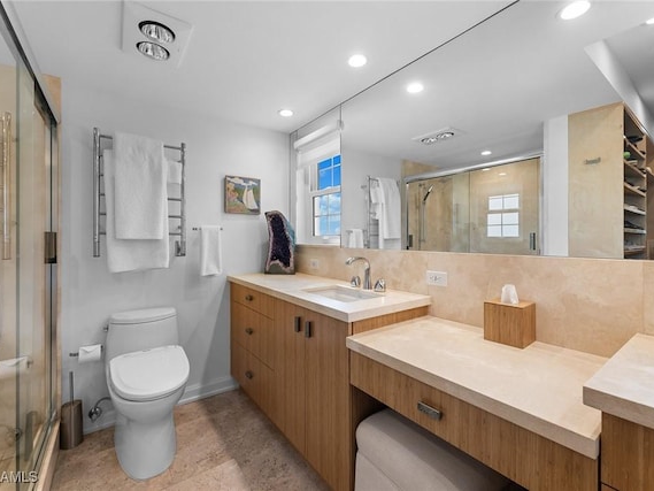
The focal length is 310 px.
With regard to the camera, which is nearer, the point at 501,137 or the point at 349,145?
the point at 501,137

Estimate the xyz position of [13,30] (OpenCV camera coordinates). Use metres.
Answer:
(-1.24, -0.85, 1.23)

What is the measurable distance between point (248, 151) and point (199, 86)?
0.73m

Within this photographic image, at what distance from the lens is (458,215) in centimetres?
160

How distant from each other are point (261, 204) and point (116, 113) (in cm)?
120

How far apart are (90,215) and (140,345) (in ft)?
3.04

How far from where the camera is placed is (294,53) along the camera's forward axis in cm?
166

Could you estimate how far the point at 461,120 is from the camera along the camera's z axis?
1582mm

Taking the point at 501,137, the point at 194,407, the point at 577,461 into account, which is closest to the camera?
the point at 577,461

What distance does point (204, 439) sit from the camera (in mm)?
1931

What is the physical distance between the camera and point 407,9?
1349 millimetres

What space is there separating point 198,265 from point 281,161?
1.18 meters

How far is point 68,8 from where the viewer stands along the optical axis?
4.41ft

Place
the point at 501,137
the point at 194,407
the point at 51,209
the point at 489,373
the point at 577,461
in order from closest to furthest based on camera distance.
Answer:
the point at 577,461
the point at 489,373
the point at 501,137
the point at 51,209
the point at 194,407

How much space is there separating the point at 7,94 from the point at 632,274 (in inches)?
100

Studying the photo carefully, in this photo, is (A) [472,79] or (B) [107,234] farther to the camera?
(B) [107,234]

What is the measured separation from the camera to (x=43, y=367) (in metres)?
1.81

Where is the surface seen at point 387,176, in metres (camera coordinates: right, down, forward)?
(0.38, -0.44, 1.98)

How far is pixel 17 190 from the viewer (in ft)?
4.92

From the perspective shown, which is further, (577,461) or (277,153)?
(277,153)

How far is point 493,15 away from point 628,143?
2.63 ft

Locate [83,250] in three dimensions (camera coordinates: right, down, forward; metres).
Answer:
(-1.61, 0.03, 2.06)

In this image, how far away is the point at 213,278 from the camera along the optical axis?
100 inches
